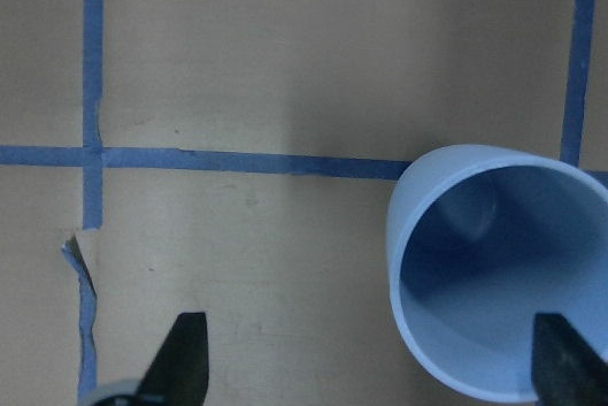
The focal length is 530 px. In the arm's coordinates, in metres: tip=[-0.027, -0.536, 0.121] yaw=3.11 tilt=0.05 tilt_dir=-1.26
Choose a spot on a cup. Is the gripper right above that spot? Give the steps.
Cup: pixel (501, 236)
Spot straight below the gripper: (355, 232)
Gap right in the image ≈ 0.071 m
Gap up in the image ≈ 0.000 m
Image right, in the arm's axes = (cos(yaw), sin(yaw)) = (cos(3.11), sin(3.11)) = (-1.000, 0.032)
Image up, in the arm's axes = (-sin(yaw), cos(yaw)) = (-0.032, -1.000)
Move = gap right · image right + gap up · image up = 0.071 · (-1.000, 0.032) + 0.000 · (-0.032, -1.000) = (-0.071, 0.002) m
Goal = tip + move = (-0.027, -0.536) + (-0.071, 0.002) = (-0.098, -0.534) m
Distance to move = √((-0.071)² + 0.002²) = 0.071 m
Lined up (within 0.02 m)? 0.071 ≥ 0.02, so no
